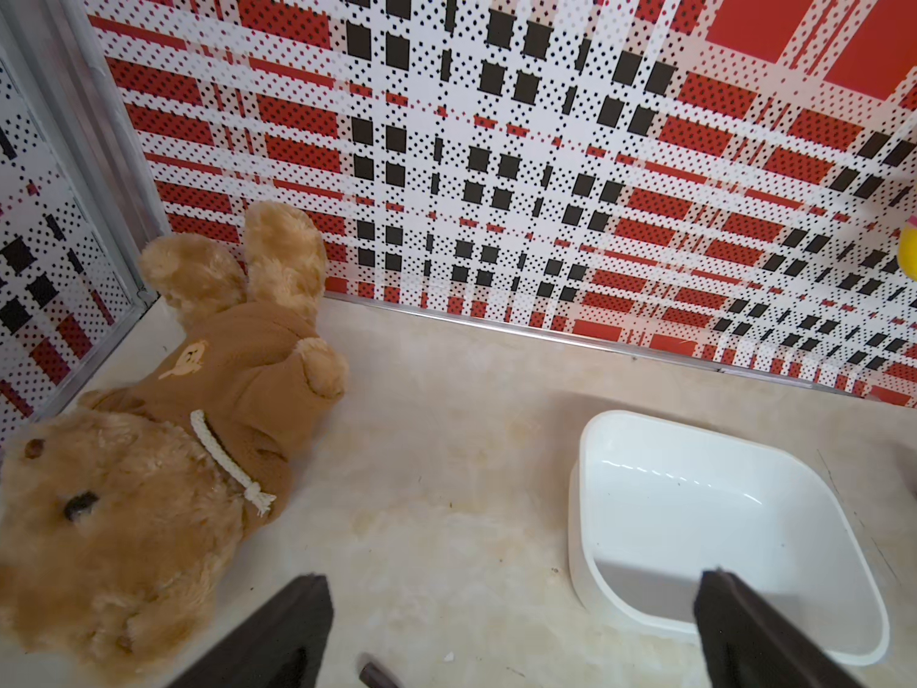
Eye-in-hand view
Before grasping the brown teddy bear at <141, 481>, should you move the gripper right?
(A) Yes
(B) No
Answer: B
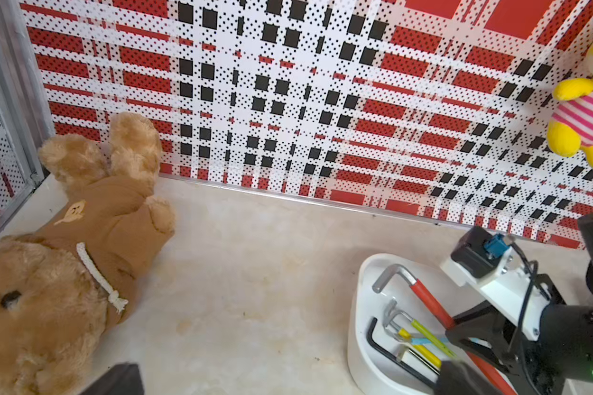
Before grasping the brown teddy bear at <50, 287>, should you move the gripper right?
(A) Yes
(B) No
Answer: B
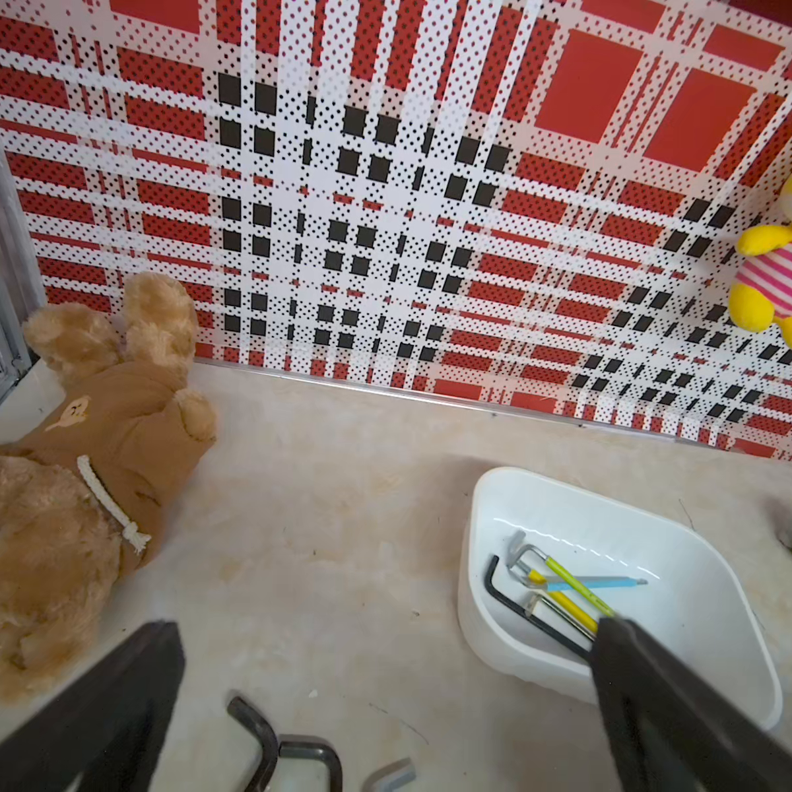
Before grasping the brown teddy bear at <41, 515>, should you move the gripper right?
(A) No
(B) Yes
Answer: A
